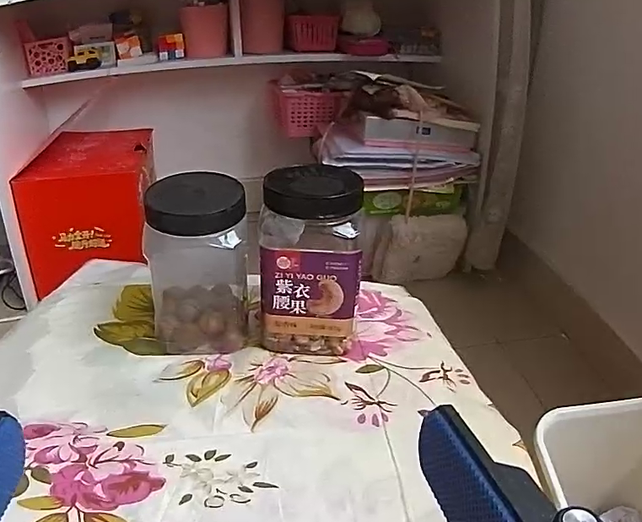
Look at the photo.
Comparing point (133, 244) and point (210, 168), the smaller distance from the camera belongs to point (133, 244).
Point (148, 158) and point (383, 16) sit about 662 millimeters from each other.
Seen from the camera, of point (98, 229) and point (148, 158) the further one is point (148, 158).
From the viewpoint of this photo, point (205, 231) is 436 millimeters away.
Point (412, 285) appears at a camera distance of 1112 millimeters.
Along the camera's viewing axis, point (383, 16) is 1171 millimeters out.
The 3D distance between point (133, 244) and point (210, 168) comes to 421 millimeters.
